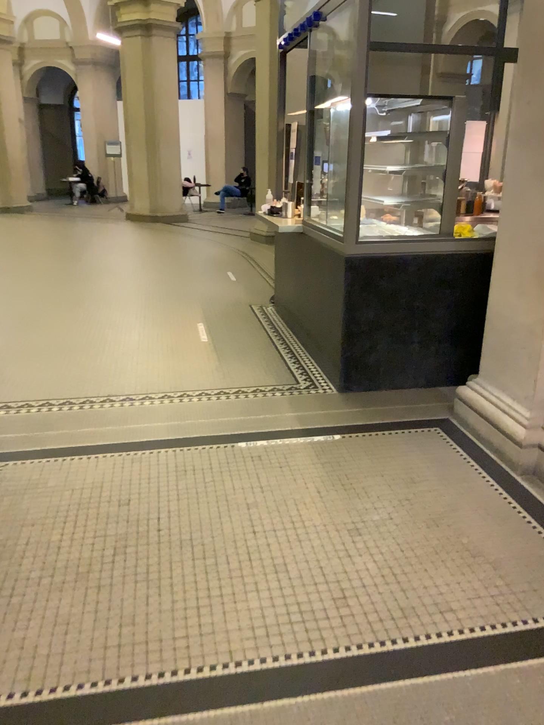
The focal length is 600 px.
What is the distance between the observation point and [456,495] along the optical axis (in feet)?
9.45

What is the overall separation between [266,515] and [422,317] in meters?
1.97

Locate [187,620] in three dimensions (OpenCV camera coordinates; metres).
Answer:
(-0.29, 0.92, 2.09)

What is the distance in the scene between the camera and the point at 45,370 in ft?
14.7

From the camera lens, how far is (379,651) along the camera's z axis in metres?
1.96

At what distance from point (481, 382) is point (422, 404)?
54 cm

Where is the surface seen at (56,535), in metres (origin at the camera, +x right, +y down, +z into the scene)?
(-0.90, 0.76, 2.55)

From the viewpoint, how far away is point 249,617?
2.10 meters

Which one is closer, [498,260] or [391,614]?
[391,614]

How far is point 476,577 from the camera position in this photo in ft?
7.57

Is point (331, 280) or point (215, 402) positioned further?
point (331, 280)

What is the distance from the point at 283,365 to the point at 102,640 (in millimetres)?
2856

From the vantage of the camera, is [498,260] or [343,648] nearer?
[343,648]

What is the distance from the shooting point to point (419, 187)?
4.53 metres

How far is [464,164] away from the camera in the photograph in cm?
389

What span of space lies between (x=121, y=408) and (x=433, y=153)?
8.89 ft

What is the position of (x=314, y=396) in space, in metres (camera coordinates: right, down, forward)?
(0.30, 0.28, 4.08)

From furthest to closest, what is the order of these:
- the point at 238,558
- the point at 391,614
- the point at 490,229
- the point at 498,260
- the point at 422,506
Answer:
the point at 490,229 → the point at 498,260 → the point at 422,506 → the point at 238,558 → the point at 391,614

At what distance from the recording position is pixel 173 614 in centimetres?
212

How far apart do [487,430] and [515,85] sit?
1.80 m

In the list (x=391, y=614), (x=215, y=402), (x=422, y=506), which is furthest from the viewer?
(x=215, y=402)

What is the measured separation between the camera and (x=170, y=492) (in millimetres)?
2885

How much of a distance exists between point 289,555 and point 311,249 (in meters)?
2.71
